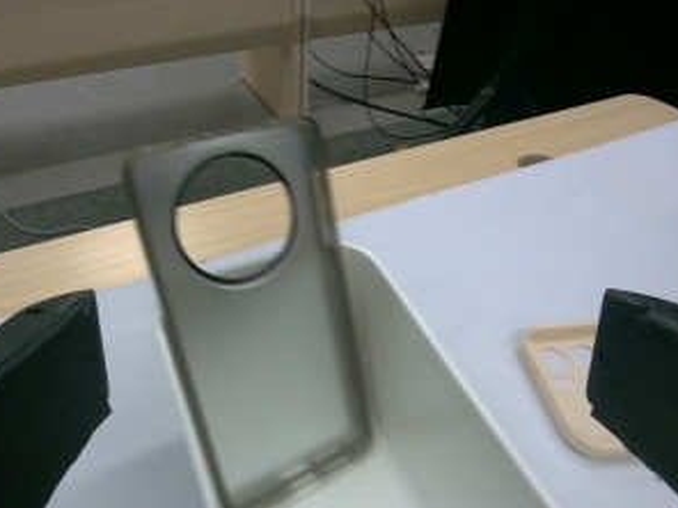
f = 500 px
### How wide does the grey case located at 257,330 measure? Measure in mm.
Approx. 80 mm.

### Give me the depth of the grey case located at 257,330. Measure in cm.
Approx. 21.0 cm.

